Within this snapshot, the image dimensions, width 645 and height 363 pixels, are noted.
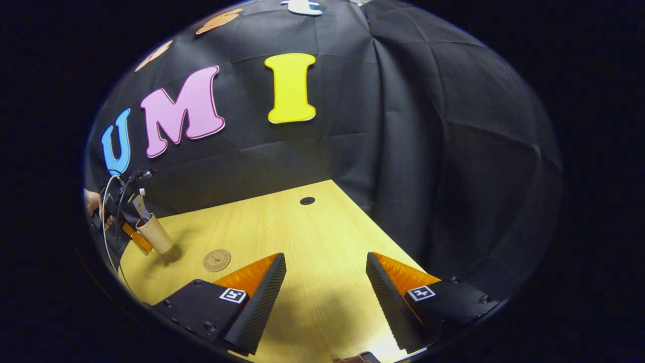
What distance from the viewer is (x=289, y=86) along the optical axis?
0.445 m

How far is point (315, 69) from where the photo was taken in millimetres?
434

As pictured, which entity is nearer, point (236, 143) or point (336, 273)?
point (336, 273)

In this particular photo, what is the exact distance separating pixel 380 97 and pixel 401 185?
412 mm

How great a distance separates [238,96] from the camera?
1.339 ft

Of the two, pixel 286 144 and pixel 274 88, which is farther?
pixel 286 144

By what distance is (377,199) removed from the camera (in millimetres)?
694

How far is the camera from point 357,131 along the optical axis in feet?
1.990

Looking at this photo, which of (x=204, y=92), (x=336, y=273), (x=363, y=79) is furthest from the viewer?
(x=363, y=79)

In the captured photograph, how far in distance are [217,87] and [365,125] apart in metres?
0.584

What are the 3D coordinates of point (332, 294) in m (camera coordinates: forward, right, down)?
(0.215, 0.017, 0.206)

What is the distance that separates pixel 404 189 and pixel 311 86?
1.812 feet

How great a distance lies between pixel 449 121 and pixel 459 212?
1.049 ft

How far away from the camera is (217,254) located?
0.327m

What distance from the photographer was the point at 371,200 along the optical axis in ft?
2.369

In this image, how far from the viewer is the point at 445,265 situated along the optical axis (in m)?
0.415

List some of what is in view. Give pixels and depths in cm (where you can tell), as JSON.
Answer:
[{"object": "round brown coaster", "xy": [217, 260], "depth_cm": 30.4}, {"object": "wooden table", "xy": [302, 237], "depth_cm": 38.0}, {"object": "cup", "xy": [154, 234]}]

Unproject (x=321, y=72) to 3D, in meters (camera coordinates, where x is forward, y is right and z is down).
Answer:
(0.446, -0.003, -0.457)
